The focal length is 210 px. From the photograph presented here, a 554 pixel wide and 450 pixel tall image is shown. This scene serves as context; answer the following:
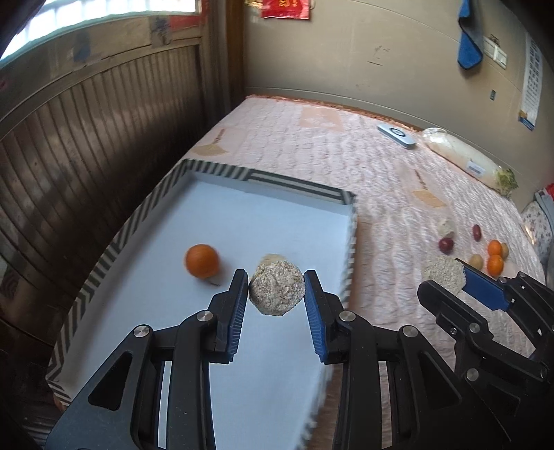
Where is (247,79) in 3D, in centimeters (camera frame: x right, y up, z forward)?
(-10.1, 55.6, 66.4)

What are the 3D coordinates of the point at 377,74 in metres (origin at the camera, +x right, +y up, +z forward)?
(0.366, 0.536, 0.547)

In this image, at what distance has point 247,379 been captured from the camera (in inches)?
5.41

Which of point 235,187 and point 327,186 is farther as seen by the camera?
point 235,187

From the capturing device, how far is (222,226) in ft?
0.771

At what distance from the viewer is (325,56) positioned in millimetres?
550

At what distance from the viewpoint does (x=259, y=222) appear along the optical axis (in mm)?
240

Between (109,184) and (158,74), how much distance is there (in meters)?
0.260

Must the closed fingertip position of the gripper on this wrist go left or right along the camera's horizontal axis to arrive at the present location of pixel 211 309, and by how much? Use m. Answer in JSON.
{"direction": "left", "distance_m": 0.027}

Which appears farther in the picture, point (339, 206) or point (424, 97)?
point (424, 97)

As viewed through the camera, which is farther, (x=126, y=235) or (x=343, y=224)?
(x=343, y=224)

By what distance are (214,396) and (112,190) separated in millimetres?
364

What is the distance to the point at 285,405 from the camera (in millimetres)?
123

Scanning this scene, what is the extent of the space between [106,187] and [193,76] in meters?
0.382

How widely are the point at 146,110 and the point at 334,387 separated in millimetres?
525

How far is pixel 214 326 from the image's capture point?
0.248 feet

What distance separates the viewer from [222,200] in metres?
0.260

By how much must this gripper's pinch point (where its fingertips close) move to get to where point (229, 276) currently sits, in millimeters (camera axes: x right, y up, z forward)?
(-42, -13, 67)

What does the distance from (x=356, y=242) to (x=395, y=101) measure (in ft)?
2.319

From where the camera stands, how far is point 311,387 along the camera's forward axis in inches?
5.25

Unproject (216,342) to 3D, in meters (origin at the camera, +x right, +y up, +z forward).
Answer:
(-0.022, -0.043, 0.069)

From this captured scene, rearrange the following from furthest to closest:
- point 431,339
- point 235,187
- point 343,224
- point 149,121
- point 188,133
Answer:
point 188,133 → point 149,121 → point 235,187 → point 343,224 → point 431,339

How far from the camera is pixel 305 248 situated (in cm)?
22.0

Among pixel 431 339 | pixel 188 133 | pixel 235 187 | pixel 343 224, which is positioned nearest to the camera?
pixel 431 339

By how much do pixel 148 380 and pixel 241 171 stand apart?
235 mm

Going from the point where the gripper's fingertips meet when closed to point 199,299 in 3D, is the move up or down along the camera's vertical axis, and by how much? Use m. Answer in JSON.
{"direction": "down", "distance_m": 0.033}

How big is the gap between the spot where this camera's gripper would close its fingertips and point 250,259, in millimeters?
82
